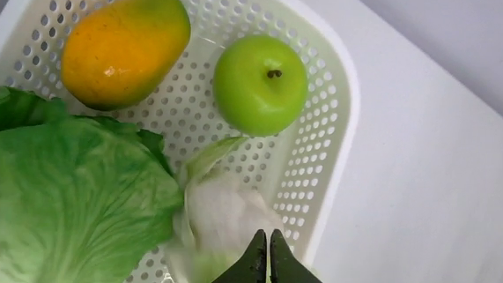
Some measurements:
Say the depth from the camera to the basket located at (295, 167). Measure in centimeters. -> Approximately 31.6 centimeters.
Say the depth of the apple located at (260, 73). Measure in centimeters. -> Approximately 27.8 centimeters.
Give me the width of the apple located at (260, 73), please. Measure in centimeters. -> Somewhere near 7.9 centimeters.
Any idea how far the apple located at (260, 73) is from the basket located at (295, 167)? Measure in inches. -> About 3.5 inches, straight-line.
